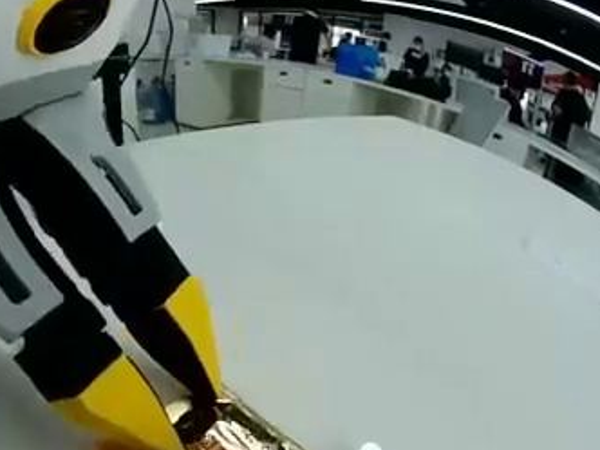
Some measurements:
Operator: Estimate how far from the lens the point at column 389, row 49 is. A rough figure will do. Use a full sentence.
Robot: Relative to the camera, the point at column 389, row 49 sits at a depth of 525 centimetres.
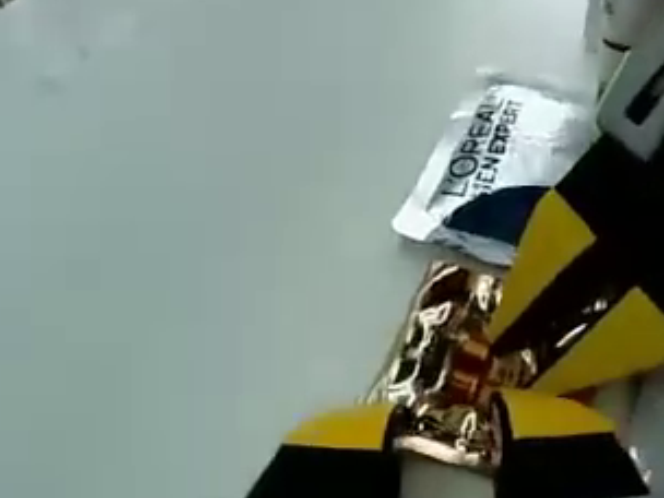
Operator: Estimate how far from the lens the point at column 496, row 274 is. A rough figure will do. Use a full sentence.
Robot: Relative to the camera, the point at column 496, row 274 sits at a depth of 15 centimetres.
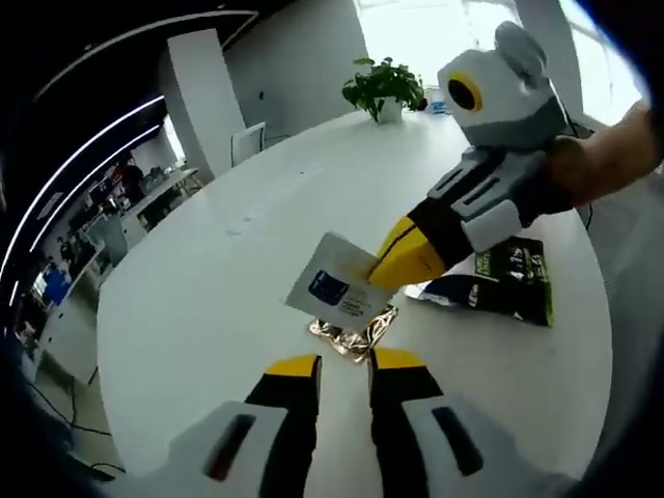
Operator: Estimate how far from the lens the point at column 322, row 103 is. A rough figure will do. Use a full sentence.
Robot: Relative to the camera, the point at column 322, row 103 sits at a depth of 234 centimetres.
